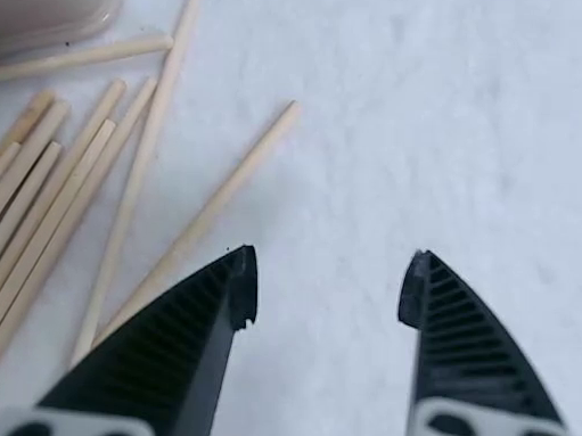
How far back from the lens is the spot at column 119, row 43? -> It's roughly 19.8 centimeters from the lens.
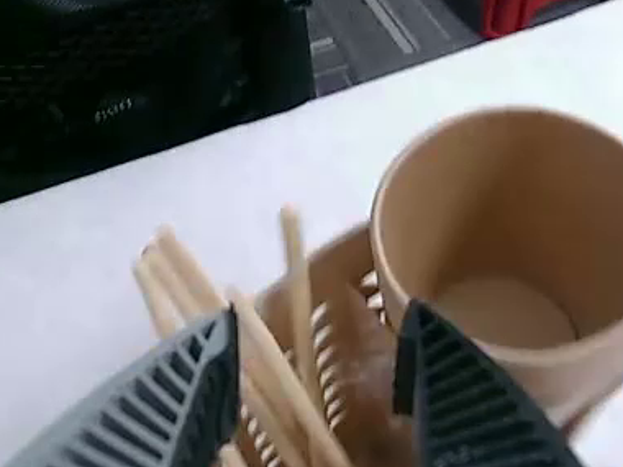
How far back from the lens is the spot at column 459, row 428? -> It's roughly 9.8 centimeters from the lens.
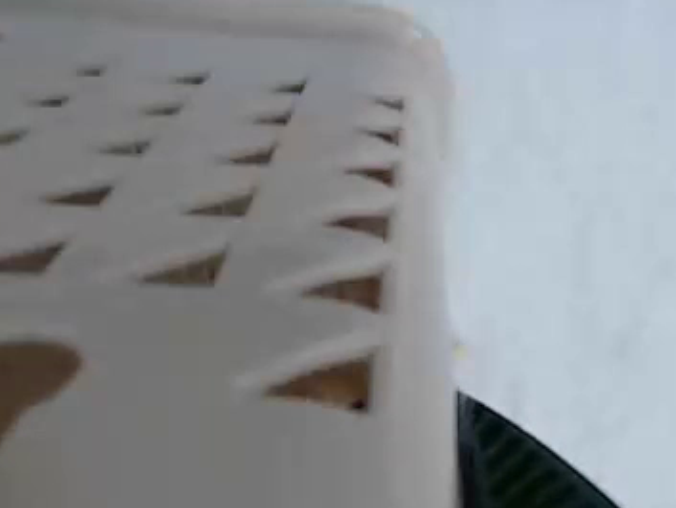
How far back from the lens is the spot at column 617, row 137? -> It's roughly 22.7 centimeters from the lens.
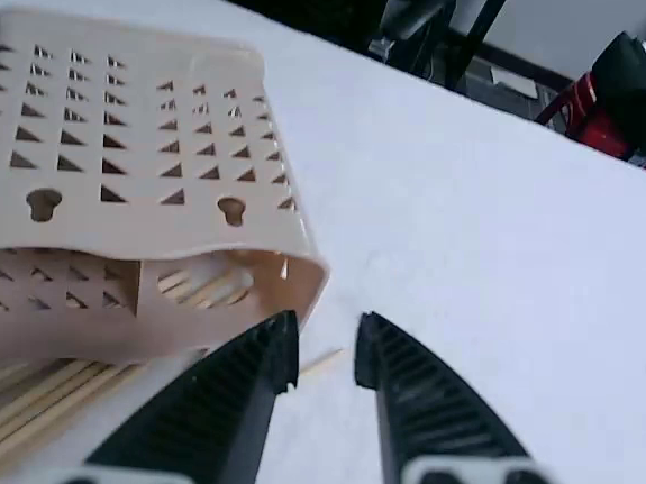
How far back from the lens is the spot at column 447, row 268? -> It's roughly 35.4 centimeters from the lens.
